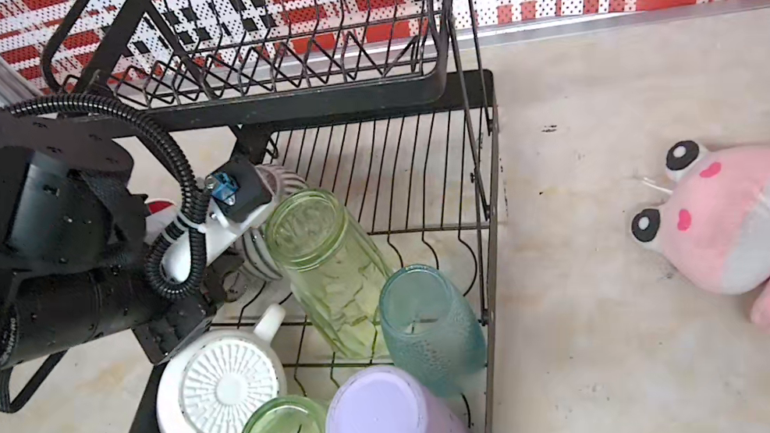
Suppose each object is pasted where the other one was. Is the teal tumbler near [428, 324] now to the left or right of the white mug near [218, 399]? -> left
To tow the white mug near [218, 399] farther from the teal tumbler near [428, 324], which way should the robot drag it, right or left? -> left
